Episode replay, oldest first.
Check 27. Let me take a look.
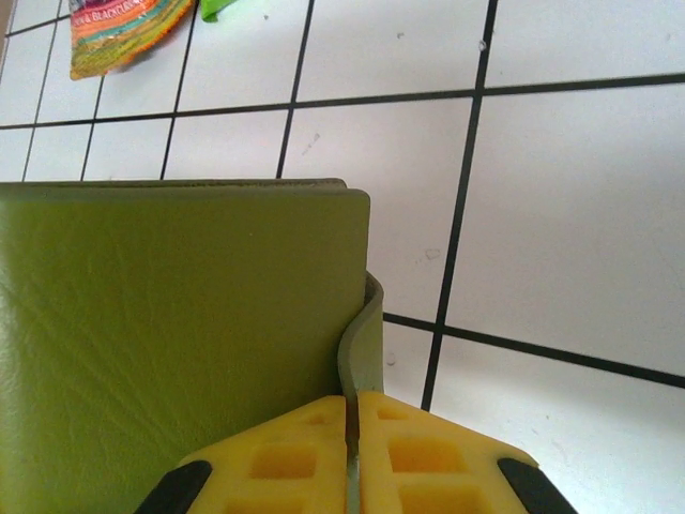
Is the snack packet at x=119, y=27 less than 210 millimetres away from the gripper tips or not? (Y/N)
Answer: N
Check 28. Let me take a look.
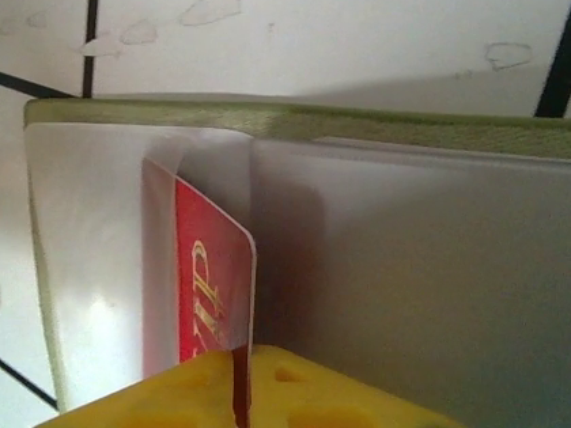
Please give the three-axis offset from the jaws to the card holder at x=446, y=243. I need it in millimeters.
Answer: right by 34 millimetres, up by 23 millimetres, forward by 7 millimetres
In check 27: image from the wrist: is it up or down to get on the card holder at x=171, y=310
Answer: up
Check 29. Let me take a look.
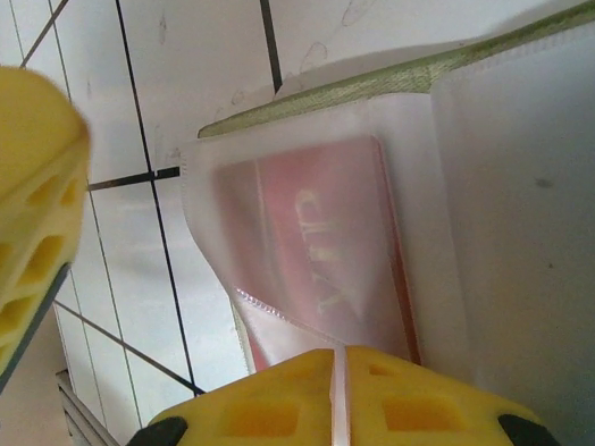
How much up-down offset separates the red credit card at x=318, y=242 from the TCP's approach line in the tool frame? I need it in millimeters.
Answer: up by 16 millimetres
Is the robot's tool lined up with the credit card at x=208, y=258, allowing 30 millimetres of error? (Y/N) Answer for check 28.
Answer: Y
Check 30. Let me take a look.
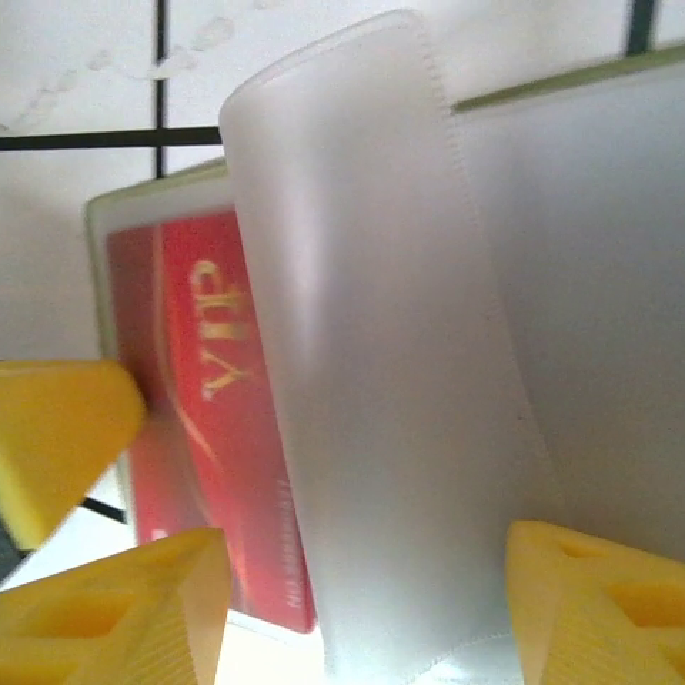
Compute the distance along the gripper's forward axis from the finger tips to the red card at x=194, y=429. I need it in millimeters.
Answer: around 39 millimetres
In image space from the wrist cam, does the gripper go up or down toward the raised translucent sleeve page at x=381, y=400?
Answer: up
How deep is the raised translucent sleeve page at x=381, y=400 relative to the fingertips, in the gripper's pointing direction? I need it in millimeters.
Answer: around 17 millimetres
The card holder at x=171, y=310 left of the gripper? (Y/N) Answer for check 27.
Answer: Y
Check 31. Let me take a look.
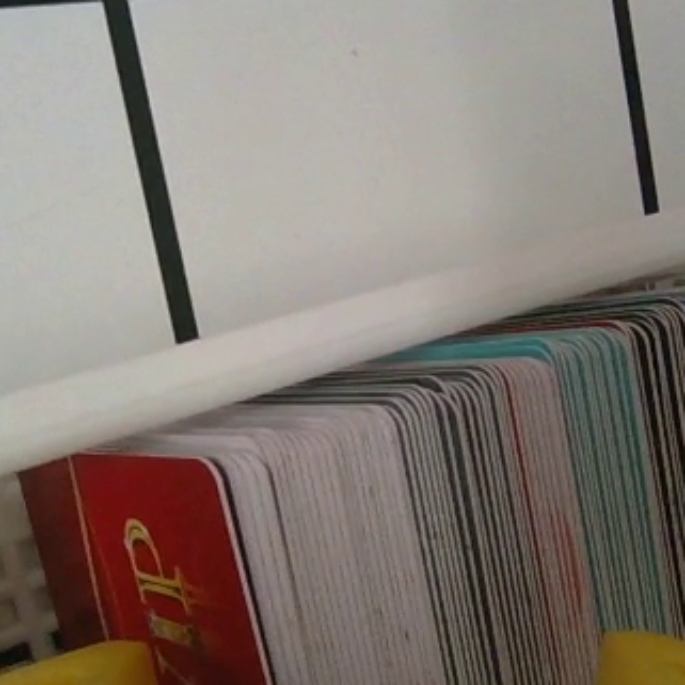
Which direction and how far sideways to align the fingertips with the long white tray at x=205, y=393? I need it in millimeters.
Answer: left by 26 millimetres
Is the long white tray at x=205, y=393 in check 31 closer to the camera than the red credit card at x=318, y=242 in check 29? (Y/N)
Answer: N
